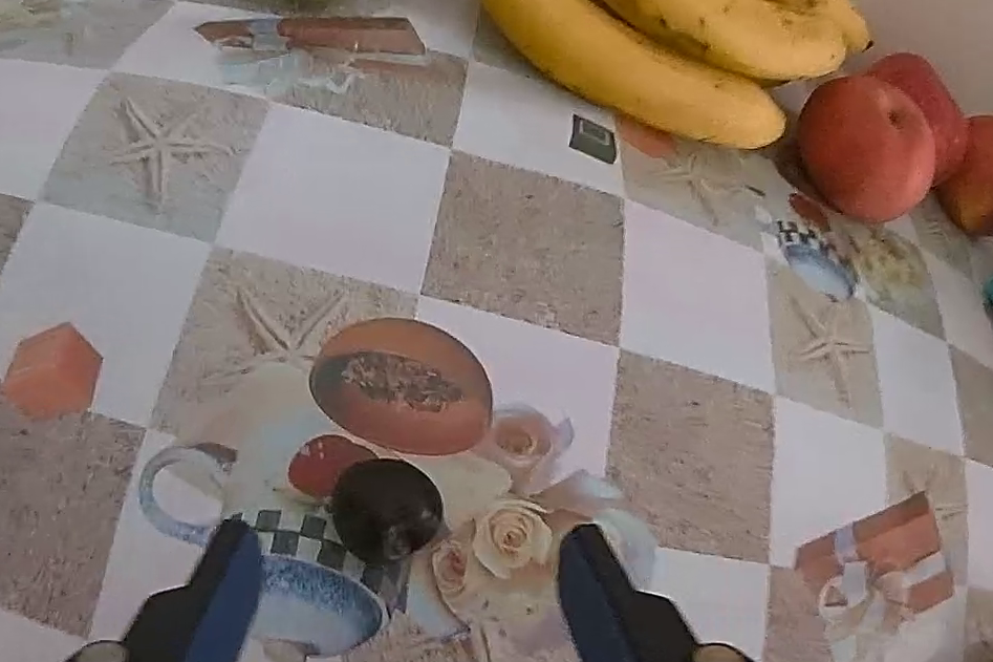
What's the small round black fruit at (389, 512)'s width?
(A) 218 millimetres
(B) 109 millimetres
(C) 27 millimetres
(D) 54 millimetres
C
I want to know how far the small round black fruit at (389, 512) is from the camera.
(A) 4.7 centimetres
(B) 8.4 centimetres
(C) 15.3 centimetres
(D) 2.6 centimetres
C
